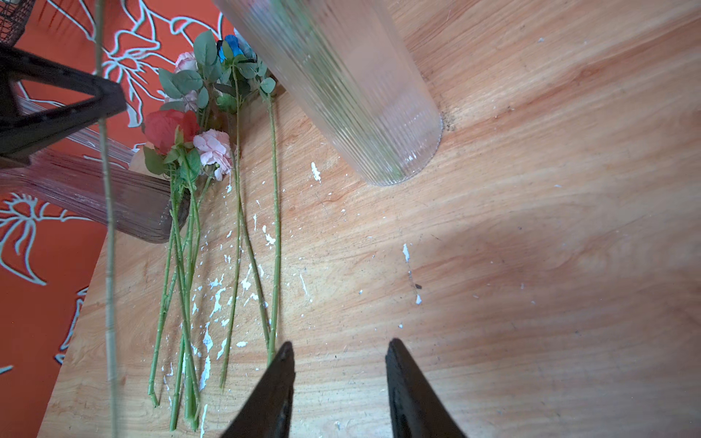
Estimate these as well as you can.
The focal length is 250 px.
[request] Suppose a fan blew on the frilly pink bloom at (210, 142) from the side that faces the centre of the picture. Which way would it get pushed, left or right? Format: JSON
[reply] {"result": "left"}
[request] Would lifting the red rose at (161, 122) straight up in the picture leave it on the left side of the image? Format: JSON
[reply] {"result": "yes"}
[request] Which way should the frilly pink bloom slide to reach the farther side edge of the photo, left or right? Format: JSON
[reply] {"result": "right"}
